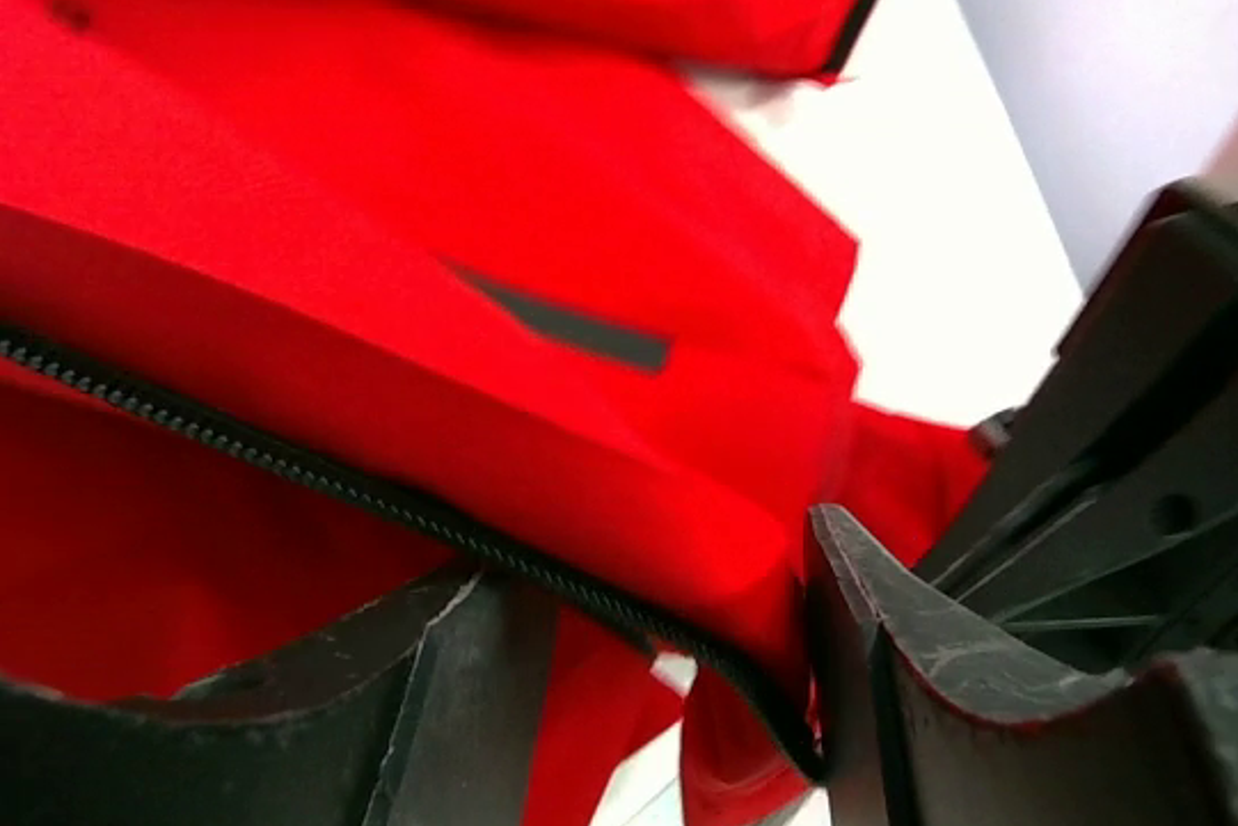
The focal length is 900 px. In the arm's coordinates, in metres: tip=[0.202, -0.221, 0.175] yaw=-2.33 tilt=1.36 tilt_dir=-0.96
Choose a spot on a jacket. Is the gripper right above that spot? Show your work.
Jacket: pixel (456, 161)
Going straight down, the gripper lands at: (383, 616)
Gap right in the picture ≈ 0.002 m
Gap up in the picture ≈ 0.146 m
Picture right, in the arm's axes = (cos(yaw), sin(yaw)) = (cos(-2.33), sin(-2.33)) = (-0.688, -0.725)
Picture up, in the arm's axes = (-sin(yaw), cos(yaw)) = (0.725, -0.688)
Move = gap right * picture right + gap up * picture up = 0.002 * (-0.688, -0.725) + 0.146 * (0.725, -0.688) = (0.104, -0.102) m
New position = tip + move = (0.202, -0.221) + (0.104, -0.102) = (0.306, -0.323) m
Length of the move = sqrt(0.104^2 + (-0.102)^2) = 0.146 m
Lined up (within 0.02 m)? 0.146 >= 0.02, so no
